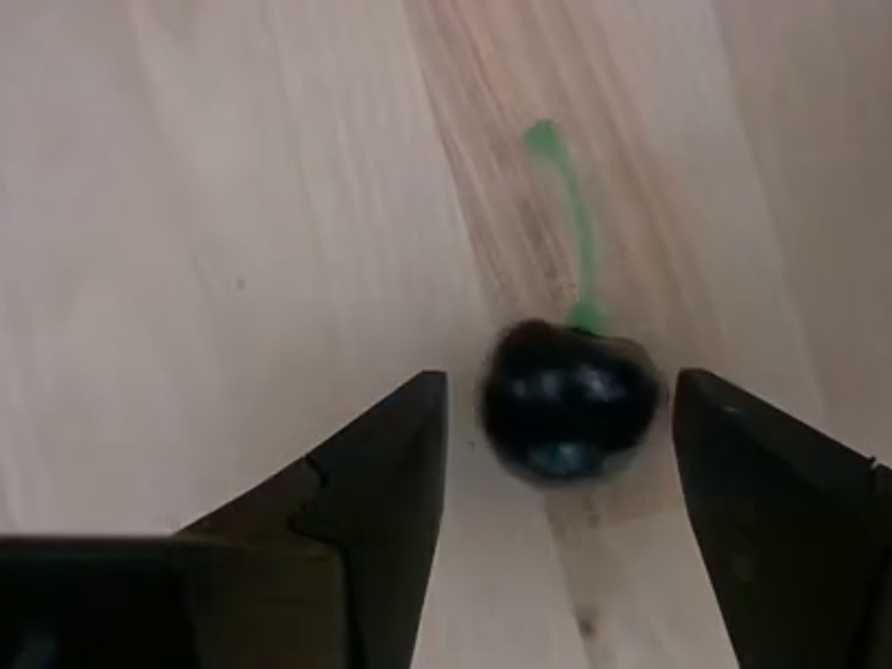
| camera range to the small dark cherry seen at (571, 401) | 10 cm |
